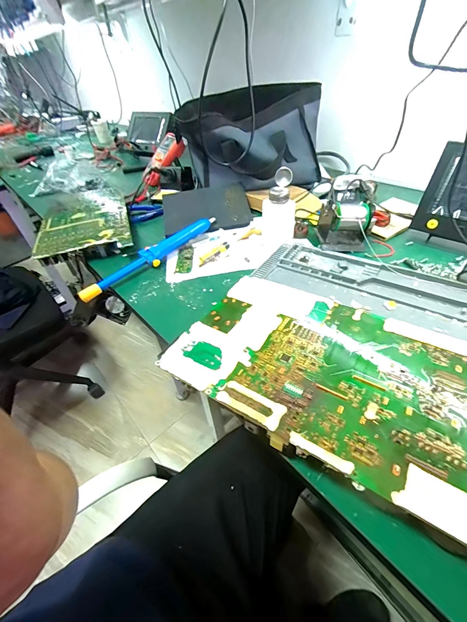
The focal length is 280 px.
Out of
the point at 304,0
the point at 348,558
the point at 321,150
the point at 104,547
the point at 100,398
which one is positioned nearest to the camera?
the point at 104,547

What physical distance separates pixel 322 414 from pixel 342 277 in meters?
0.289

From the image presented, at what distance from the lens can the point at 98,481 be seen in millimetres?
425

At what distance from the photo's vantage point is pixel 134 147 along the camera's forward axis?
3.788ft

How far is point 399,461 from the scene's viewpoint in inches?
9.02

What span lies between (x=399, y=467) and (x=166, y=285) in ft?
1.379

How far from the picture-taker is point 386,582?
0.708 meters

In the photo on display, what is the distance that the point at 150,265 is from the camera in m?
0.550

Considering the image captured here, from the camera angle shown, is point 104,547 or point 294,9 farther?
point 294,9

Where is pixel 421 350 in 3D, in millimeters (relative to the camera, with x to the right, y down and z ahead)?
(214, 45, 313)

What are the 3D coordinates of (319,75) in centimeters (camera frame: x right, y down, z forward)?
(25.3, -69.3, 81.0)

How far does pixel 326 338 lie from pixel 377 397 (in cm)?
8.7

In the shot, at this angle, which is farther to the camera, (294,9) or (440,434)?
(294,9)

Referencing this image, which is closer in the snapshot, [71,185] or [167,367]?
[167,367]

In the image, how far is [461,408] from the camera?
26.0cm

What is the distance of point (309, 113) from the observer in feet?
2.288

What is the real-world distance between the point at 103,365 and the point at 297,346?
1448mm

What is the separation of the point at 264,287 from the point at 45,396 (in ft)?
4.584

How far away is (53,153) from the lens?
1.327m

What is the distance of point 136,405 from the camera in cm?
119.4

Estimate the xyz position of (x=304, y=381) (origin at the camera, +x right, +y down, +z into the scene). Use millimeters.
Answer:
(76, 75, 293)

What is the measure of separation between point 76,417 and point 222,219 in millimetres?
1122

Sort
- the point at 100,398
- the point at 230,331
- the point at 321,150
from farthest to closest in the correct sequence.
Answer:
the point at 100,398 → the point at 321,150 → the point at 230,331
